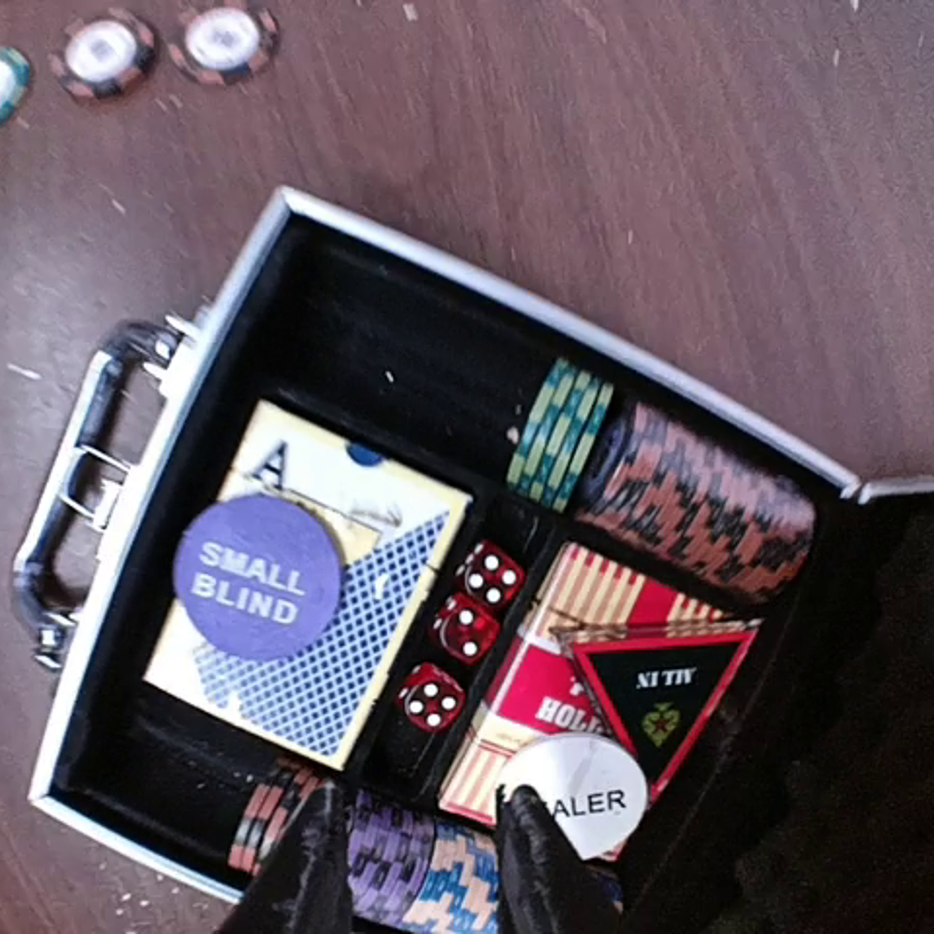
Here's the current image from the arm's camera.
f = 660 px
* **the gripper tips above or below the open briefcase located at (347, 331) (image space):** below
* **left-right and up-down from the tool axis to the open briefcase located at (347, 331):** 2 cm to the left and 4 cm up
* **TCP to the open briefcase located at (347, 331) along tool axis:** 14 cm
